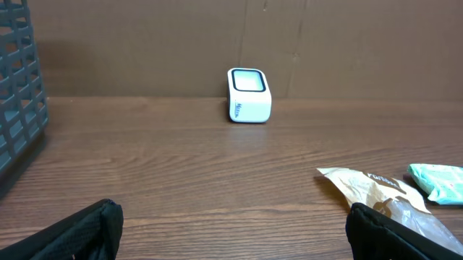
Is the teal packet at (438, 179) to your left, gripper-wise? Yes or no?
no
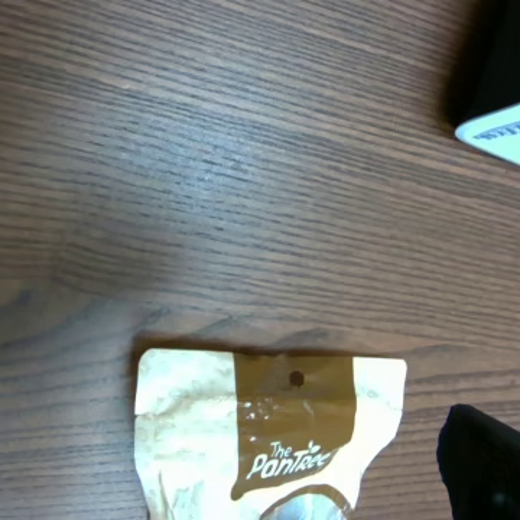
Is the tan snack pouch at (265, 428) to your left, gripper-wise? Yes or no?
no
